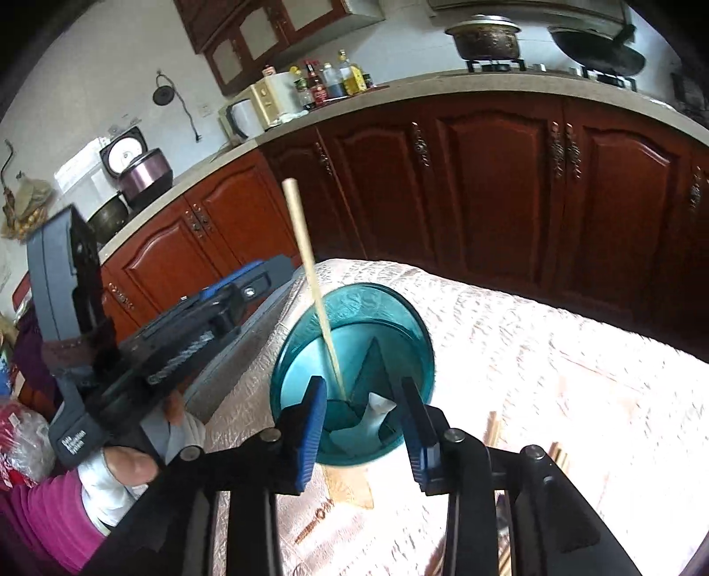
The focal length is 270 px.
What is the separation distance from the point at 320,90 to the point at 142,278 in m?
1.129

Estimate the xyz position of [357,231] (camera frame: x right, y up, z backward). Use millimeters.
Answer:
(-5, 350, -1150)

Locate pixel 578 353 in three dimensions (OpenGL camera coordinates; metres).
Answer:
(0.208, -0.039, -0.194)

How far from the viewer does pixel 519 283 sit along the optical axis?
847 millimetres

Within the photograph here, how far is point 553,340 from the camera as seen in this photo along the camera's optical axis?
0.697 ft

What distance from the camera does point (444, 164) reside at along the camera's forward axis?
0.701m

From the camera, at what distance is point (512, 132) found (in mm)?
504

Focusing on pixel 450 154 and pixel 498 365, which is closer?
pixel 498 365

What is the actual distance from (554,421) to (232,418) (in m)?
0.372

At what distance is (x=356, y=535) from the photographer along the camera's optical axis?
185 mm

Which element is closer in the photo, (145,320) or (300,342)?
(300,342)

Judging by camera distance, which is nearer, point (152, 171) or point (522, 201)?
point (522, 201)

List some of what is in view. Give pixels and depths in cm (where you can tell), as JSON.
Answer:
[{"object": "holder", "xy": [354, 372], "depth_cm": 21.4}, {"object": "white utensil", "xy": [376, 414], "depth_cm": 17.4}, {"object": "cloth", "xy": [554, 363], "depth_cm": 20.9}, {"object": "chopstick", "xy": [309, 275]}]

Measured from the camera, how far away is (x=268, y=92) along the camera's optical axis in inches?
38.13

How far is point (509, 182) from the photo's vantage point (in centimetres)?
61.8

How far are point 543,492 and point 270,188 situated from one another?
4.521 feet

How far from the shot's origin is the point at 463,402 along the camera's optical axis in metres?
0.246

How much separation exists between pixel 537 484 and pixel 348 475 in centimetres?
21.8
